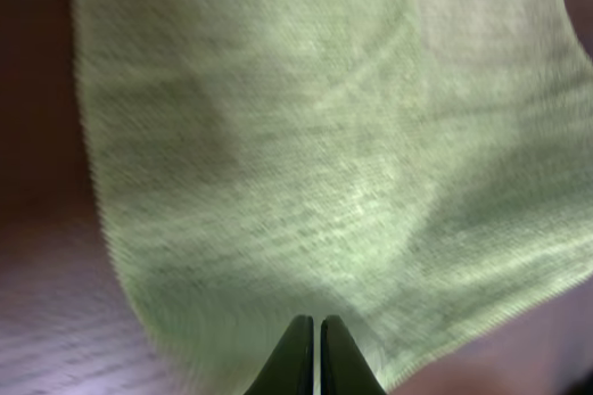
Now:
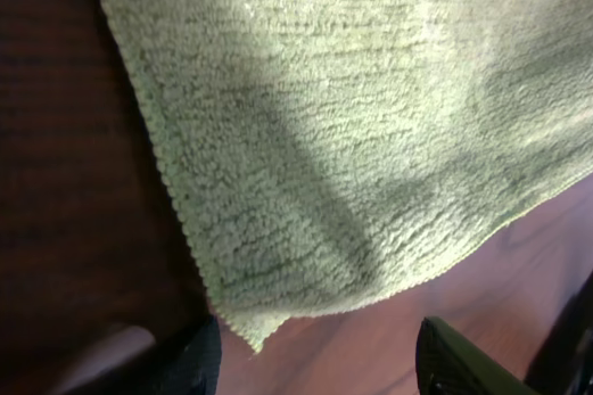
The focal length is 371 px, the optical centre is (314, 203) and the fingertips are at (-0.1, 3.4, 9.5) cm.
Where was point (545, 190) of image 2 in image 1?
[472, 326]
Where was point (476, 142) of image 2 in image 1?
[416, 278]
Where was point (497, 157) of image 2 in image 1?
[437, 293]
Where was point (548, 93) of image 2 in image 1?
[484, 239]
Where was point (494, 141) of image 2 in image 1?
[434, 278]
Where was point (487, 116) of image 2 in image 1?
[428, 255]
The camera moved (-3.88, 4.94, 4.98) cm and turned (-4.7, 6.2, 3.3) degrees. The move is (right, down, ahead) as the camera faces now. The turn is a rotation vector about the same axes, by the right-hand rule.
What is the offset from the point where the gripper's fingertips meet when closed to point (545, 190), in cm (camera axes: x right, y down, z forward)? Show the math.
Same point in image 1: (472, 326)
Lens distortion: small
Corrected for the turn = (472, 326) rotated by (4.7, -6.2, -3.3) degrees = (429, 281)
Parallax in x = 429 - 545 = -116 px
Pixels from centre = 429 - 314 = 115 px
Depth = (focal length · move right - pixels from centre · move ahead) / parallax = (371 · (-3.88) - 115 · 4.98) / (-116) = (-1439.48 - 572.7) / (-116) = -2012.18 / (-116) = 17.3 cm
Right of the camera = (x - centre x) · depth / focal length = (545 - 314) · 17.3 / 371 = 10.8 cm
Down from the camera = (y - centre y) · depth / focal length = (190 - 203) · 17.3 / 371 = -0.6 cm
Offset = (right, down, depth) - fingertips = (10.8, -0.6, 17.3) - (-0.1, 3.4, 9.5) = (10.9, -4.0, 7.8) cm
If I closed now, would that point be between the fingertips? no
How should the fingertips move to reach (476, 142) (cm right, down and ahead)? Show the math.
Same point in image 1: (416, 278)
Lens distortion: small
Corrected for the turn = (416, 278) rotated by (4.7, -6.2, -3.3) degrees = (376, 241)
Parallax in x = 376 - 476 = -100 px
Pixels from centre = 376 - 314 = 62 px
Depth = (focal length · move right - pixels from centre · move ahead) / parallax = (371 · (-3.88) - 62 · 4.98) / (-100) = (-1439.48 - 308.76) / (-100) = -1748.24 / (-100) = 17.5 cm
Right of the camera = (x - centre x) · depth / focal length = (476 - 314) · 17.5 / 371 = 7.6 cm
Down from the camera = (y - centre y) · depth / focal length = (142 - 203) · 17.5 / 371 = -2.9 cm
Offset = (right, down, depth) - fingertips = (7.6, -2.9, 17.5) - (-0.1, 3.4, 9.5) = (7.7, -6.3, 8.0) cm
If I closed now, would that point be between the fingertips? no
